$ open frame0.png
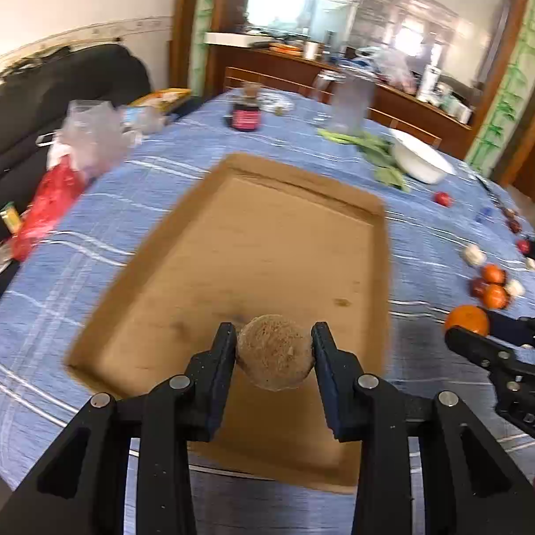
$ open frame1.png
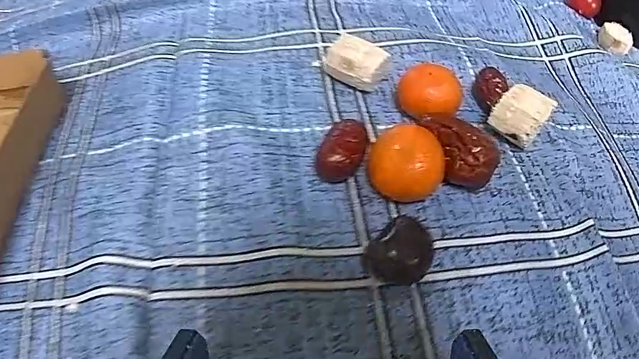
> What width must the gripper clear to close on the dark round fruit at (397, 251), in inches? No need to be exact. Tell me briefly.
My estimate is 1 inch.
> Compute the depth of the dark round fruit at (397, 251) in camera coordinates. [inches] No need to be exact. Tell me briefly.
6 inches or so.
